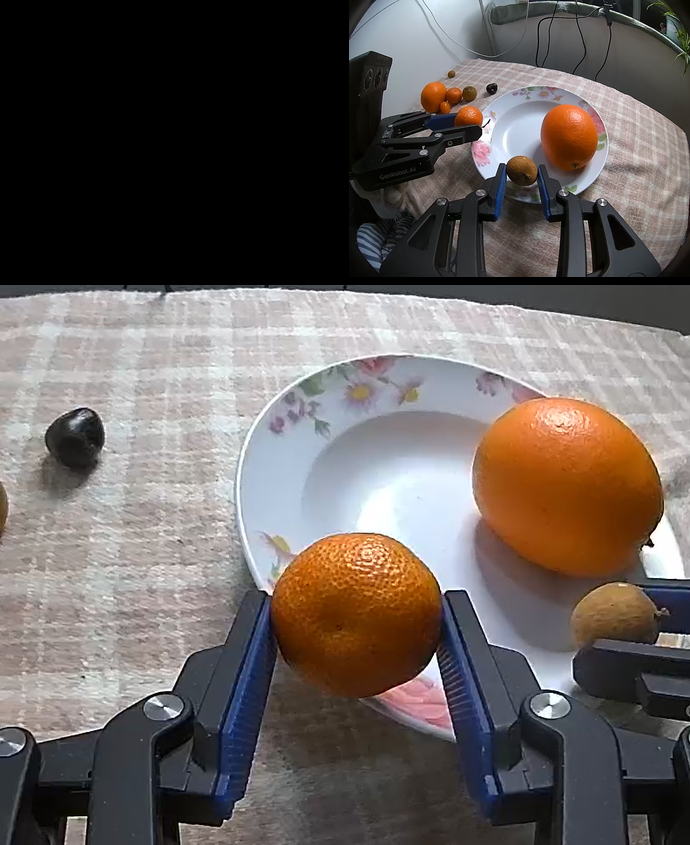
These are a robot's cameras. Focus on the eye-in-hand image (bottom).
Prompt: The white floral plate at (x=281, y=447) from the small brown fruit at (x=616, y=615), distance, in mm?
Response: Somewhere around 127 millimeters.

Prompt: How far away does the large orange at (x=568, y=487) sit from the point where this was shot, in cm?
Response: Estimated at 16.8 centimeters.

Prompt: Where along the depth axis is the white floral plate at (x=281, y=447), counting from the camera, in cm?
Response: Roughly 19.0 centimeters.

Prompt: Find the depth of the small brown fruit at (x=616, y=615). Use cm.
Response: Depth: 14.0 centimeters.

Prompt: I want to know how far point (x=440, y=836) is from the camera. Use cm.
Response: The camera is 14.8 centimeters from point (x=440, y=836).

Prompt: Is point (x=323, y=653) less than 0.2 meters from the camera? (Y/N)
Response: Y.

